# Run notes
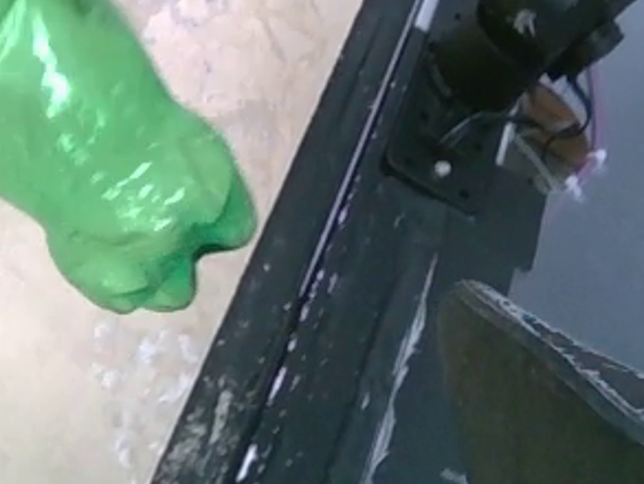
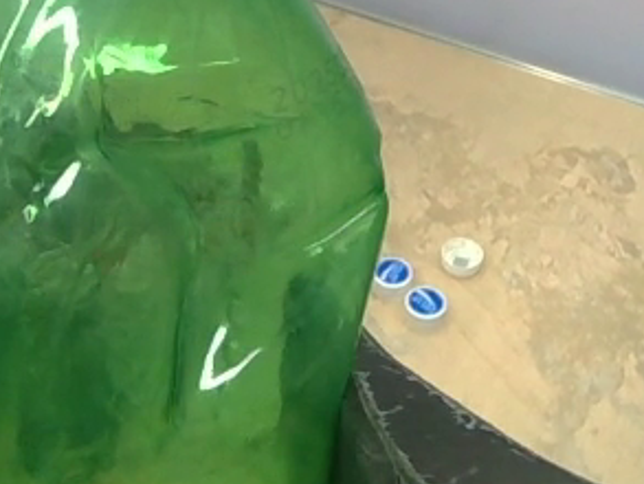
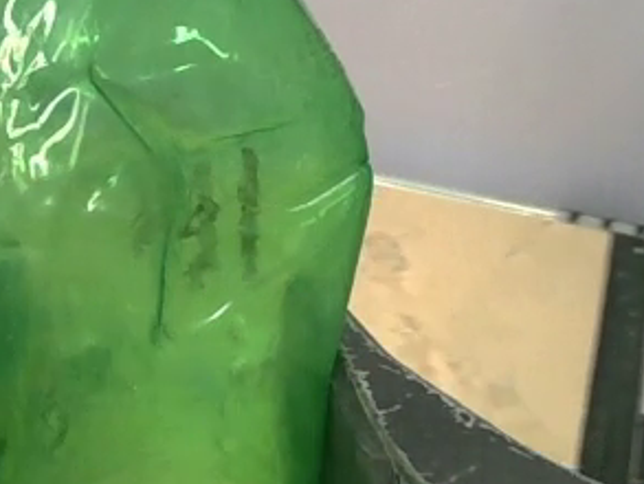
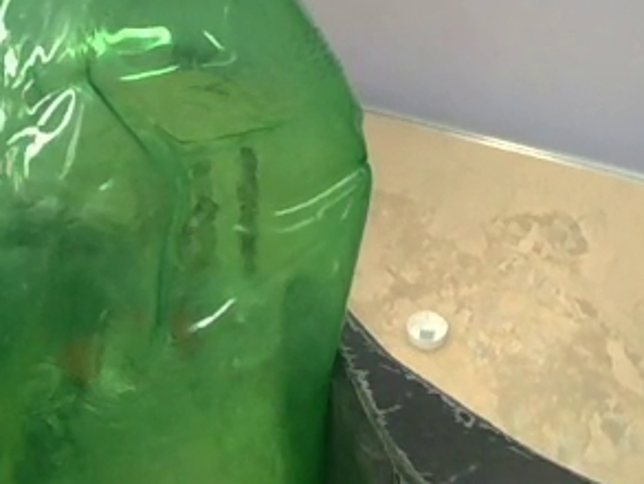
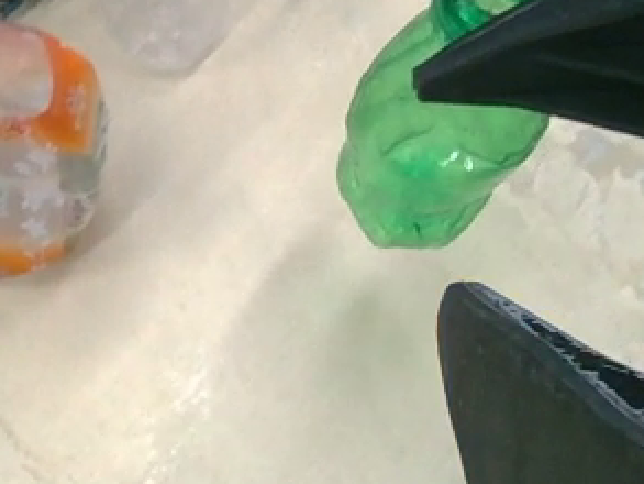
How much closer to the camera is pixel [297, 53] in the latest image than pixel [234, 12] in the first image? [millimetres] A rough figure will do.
81 millimetres

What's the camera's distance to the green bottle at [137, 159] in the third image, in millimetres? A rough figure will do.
91 millimetres

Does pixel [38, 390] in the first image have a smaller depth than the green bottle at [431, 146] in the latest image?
No

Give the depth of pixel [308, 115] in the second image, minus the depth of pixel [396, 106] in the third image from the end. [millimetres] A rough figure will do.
-854 millimetres

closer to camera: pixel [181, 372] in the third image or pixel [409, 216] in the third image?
Pixel [181, 372] in the third image

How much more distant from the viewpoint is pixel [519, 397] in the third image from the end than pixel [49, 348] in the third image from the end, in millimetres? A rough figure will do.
672 millimetres

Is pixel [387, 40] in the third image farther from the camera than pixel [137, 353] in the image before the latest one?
Yes

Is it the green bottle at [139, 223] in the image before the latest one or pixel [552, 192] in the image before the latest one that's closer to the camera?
The green bottle at [139, 223] in the image before the latest one

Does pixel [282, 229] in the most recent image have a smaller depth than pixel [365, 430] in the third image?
No

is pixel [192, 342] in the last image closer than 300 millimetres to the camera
No

